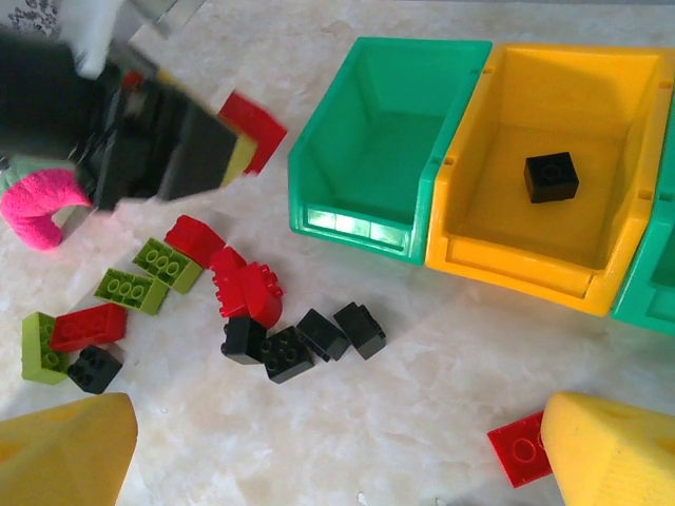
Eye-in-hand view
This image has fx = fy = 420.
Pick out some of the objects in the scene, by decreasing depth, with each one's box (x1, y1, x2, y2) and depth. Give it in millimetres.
1. pink fuzzy object: [0, 168, 91, 250], 433 mm
2. green plastic bin: [289, 38, 491, 265], 402 mm
3. green toy brick: [94, 269, 169, 315], 399 mm
4. green toy brick: [133, 238, 202, 294], 398 mm
5. green toy brick: [22, 312, 69, 385], 365 mm
6. black toy brick: [66, 346, 122, 394], 359 mm
7. black toy brick: [220, 317, 267, 365], 320 mm
8. yellow plastic bin: [426, 44, 675, 315], 320 mm
9. black toy brick: [261, 327, 313, 384], 315 mm
10. black toy brick: [524, 152, 579, 203], 314 mm
11. black toy brick: [297, 309, 349, 362], 305 mm
12. black toy brick: [334, 303, 386, 359], 296 mm
13. green plastic bin: [612, 95, 675, 335], 242 mm

